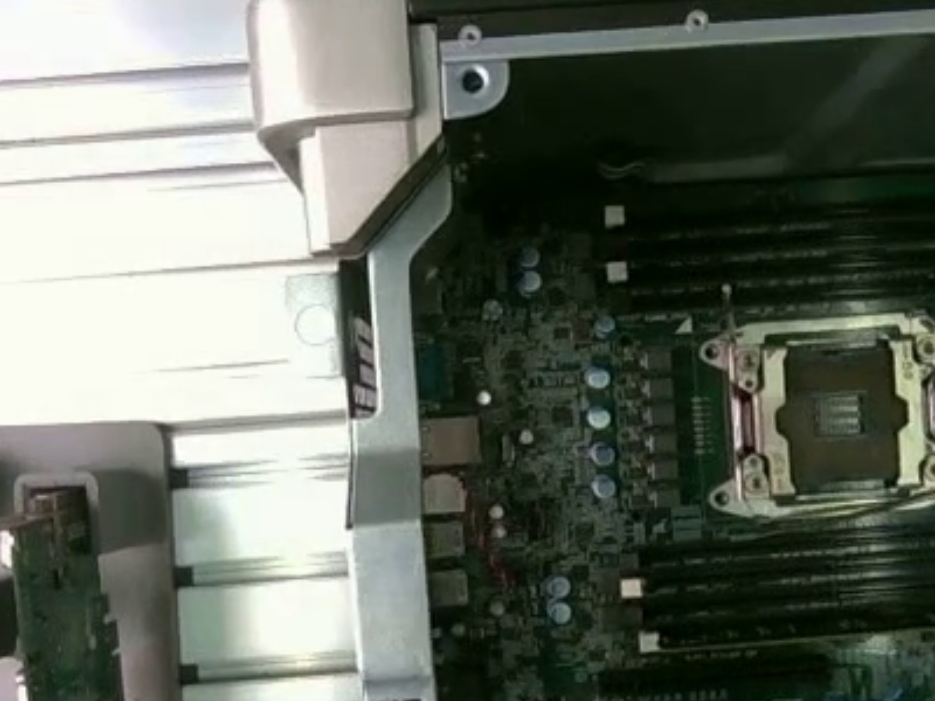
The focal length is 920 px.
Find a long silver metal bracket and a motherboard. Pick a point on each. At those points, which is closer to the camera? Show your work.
Long silver metal bracket: pixel (347, 94), depth: about 19.9 cm
Motherboard: pixel (809, 473), depth: about 35.0 cm
Compare the depths: 19.9 < 35.0
Answer: long silver metal bracket
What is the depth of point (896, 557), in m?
0.352
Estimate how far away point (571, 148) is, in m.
0.299
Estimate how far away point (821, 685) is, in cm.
35.5
